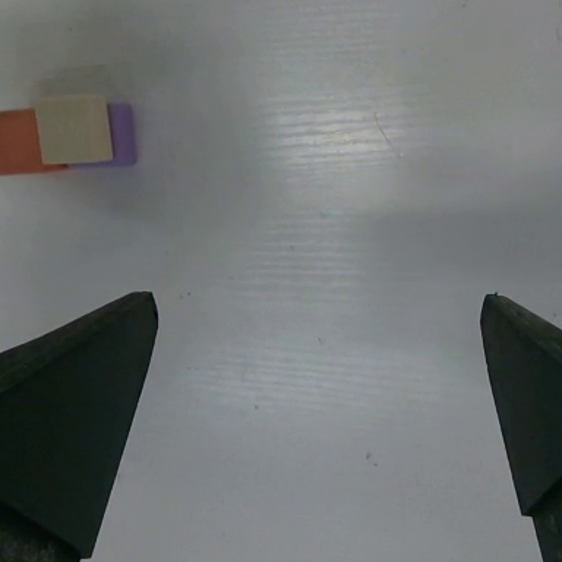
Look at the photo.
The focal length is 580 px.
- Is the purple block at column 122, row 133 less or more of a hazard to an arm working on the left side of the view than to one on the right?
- more
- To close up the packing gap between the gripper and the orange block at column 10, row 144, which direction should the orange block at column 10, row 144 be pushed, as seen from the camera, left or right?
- right
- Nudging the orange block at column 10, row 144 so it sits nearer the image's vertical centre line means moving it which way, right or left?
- right
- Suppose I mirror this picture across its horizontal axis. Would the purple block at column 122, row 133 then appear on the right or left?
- left
